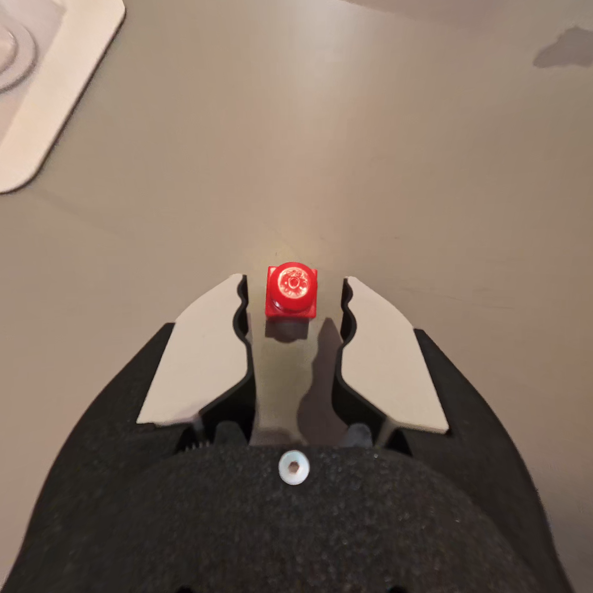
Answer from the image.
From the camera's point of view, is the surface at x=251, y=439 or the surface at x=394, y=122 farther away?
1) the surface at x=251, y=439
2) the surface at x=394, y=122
2
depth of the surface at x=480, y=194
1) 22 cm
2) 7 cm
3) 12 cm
1
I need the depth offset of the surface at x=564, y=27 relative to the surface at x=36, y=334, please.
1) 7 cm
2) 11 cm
2
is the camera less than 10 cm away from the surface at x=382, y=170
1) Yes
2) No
2
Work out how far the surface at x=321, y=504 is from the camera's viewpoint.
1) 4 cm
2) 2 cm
1
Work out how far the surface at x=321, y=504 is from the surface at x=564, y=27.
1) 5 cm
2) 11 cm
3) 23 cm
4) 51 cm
4
